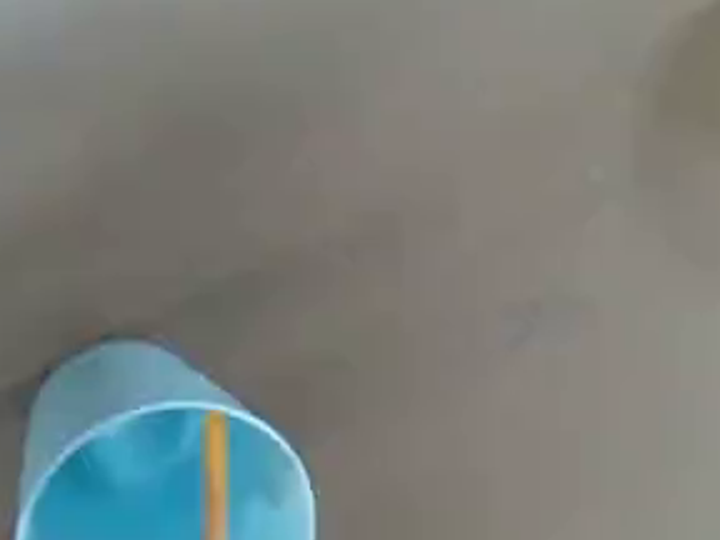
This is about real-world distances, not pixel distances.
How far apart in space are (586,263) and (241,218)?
0.130 metres

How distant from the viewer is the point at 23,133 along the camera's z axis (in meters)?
0.276

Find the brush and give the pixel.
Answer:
[216, 488]

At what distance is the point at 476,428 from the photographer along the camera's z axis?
35.9 centimetres

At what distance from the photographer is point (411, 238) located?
0.330 metres

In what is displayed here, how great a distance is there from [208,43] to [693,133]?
0.589ft

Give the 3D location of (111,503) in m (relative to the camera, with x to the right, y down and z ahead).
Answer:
(-0.080, 0.075, 0.303)

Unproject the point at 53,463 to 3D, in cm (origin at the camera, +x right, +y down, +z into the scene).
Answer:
(-7.3, 4.6, 22.3)

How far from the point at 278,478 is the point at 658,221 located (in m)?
0.183

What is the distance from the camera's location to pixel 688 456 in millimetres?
400

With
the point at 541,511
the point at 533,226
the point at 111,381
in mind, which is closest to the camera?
the point at 111,381

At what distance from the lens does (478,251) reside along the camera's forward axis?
34.1 centimetres

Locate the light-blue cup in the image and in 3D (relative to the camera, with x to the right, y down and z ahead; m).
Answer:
(141, 478), at (-0.072, 0.069, 0.310)

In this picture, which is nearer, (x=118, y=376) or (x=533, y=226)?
(x=118, y=376)

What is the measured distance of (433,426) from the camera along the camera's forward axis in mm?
353

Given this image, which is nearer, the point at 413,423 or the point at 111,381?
the point at 111,381

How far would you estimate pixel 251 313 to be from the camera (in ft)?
1.036

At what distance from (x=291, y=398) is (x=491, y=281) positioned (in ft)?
0.267

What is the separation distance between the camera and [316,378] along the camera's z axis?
330 mm
